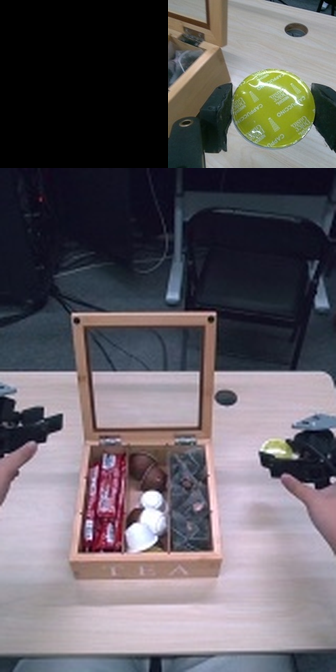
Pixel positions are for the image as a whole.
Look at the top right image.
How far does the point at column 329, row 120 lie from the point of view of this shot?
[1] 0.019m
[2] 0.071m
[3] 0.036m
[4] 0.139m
2

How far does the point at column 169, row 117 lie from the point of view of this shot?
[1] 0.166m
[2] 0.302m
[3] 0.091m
1

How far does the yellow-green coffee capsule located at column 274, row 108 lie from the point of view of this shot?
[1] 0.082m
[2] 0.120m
1

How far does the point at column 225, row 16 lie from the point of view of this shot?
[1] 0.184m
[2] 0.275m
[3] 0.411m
1

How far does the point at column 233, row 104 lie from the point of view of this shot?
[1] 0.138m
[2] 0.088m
2

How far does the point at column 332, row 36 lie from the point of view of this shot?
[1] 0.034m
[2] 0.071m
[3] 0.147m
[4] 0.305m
4

